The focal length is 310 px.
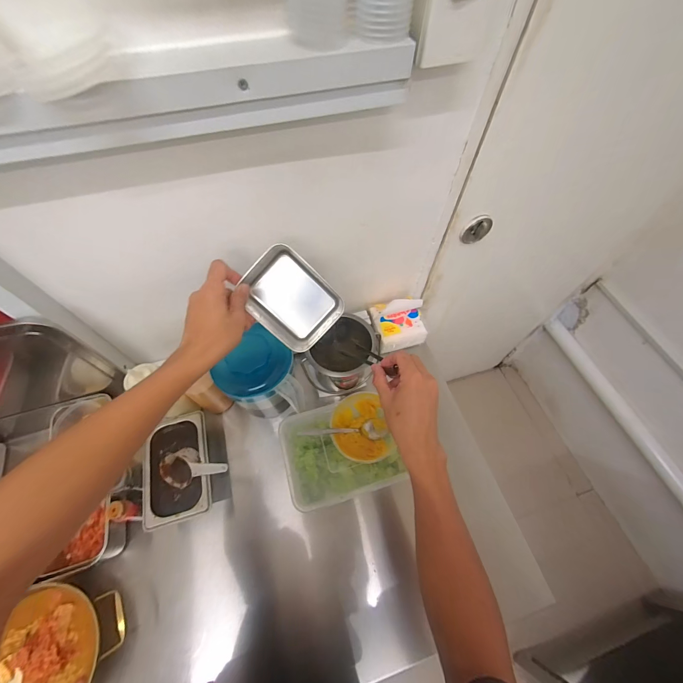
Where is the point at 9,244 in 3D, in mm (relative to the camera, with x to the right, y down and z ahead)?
(-391, -114, 371)

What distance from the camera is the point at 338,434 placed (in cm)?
52.9

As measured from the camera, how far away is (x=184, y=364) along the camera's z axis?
34.0 centimetres

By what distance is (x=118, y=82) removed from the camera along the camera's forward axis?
0.802 feet

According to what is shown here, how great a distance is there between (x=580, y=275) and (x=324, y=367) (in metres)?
1.035

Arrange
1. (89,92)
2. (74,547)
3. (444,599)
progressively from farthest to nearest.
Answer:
(74,547) > (444,599) > (89,92)

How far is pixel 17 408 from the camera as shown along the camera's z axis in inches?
25.43

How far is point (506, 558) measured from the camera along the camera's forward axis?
4.505 ft

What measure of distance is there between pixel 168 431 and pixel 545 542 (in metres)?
1.737

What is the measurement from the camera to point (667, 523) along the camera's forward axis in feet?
3.457

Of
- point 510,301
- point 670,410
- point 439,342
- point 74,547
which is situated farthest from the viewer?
point 439,342

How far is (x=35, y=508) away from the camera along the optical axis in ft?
0.738

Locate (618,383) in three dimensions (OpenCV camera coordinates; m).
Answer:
(0.932, 0.140, 1.059)

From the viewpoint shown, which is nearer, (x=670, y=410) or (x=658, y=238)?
(x=658, y=238)

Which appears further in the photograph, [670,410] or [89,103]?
[670,410]

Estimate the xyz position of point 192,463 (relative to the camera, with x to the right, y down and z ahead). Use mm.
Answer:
(-244, 200, 516)

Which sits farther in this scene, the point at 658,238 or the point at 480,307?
the point at 480,307

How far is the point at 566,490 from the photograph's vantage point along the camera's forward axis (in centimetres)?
137.6

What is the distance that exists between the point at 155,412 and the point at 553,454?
5.312ft

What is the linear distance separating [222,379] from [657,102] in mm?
1247

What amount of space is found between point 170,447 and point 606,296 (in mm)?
1289

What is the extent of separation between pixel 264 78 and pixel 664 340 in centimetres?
117.0

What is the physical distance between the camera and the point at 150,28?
251 millimetres
